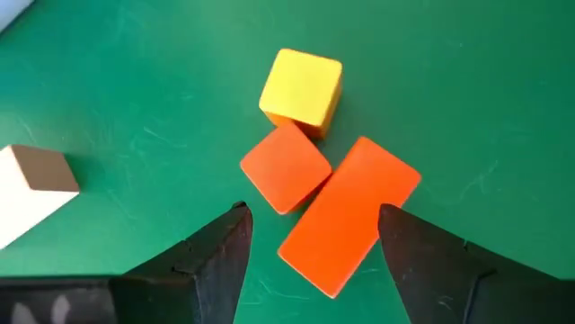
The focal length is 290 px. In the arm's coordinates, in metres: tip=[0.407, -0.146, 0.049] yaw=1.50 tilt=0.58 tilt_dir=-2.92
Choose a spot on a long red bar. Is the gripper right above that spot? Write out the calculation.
Long red bar: pixel (349, 216)
Going straight down, the gripper lands at: (318, 215)
Gap right in the image ~ 0.012 m
Gap up in the image ~ 0.000 m
Image right, in the arm's axes = (cos(yaw), sin(yaw)) = (cos(1.50), sin(1.50)) = (0.071, 0.997)
Image up, in the arm's axes = (-sin(yaw), cos(yaw)) = (-0.997, 0.071)
Move = gap right * image right + gap up * image up = 0.012 * (0.071, 0.997) + 0.000 * (-0.997, 0.071) = (0.001, 0.012) m
Goal = tip + move = (0.407, -0.146) + (0.001, 0.012) = (0.408, -0.134) m
Distance to move = sqrt(0.001**2 + 0.012**2) = 0.012 m
Lined up (within 0.02 m)? 0.012 < 0.02, so yes
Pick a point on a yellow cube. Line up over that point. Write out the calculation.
Yellow cube: pixel (302, 86)
Going straight down, the gripper lands at: (318, 215)
Gap right in the image ~ -0.005 m
Gap up in the image ~ 0.052 m
Image right, in the arm's axes = (cos(yaw), sin(yaw)) = (cos(1.50), sin(1.50)) = (0.071, 0.997)
Image up, in the arm's axes = (-sin(yaw), cos(yaw)) = (-0.997, 0.071)
Move = gap right * image right + gap up * image up = -0.005 * (0.071, 0.997) + 0.052 * (-0.997, 0.071) = (-0.052, -0.001) m
Goal = tip + move = (0.407, -0.146) + (-0.052, -0.001) = (0.355, -0.147) m
Distance to move = sqrt((-0.052)**2 + (-0.001)**2) = 0.052 m
Lined up already (within 0.02 m)? 0.052 >= 0.02, so no
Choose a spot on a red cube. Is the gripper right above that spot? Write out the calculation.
Red cube: pixel (285, 167)
Going straight down, the gripper lands at: (318, 215)
Gap right in the image ~ -0.013 m
Gap up in the image ~ 0.019 m
Image right, in the arm's axes = (cos(yaw), sin(yaw)) = (cos(1.50), sin(1.50)) = (0.071, 0.997)
Image up, in the arm's axes = (-sin(yaw), cos(yaw)) = (-0.997, 0.071)
Move = gap right * image right + gap up * image up = -0.013 * (0.071, 0.997) + 0.019 * (-0.997, 0.071) = (-0.020, -0.012) m
Goal = tip + move = (0.407, -0.146) + (-0.020, -0.012) = (0.387, -0.158) m
Distance to move = sqrt((-0.020)**2 + (-0.012)**2) = 0.023 m
Lined up (within 0.02 m)? 0.023 >= 0.02, so no
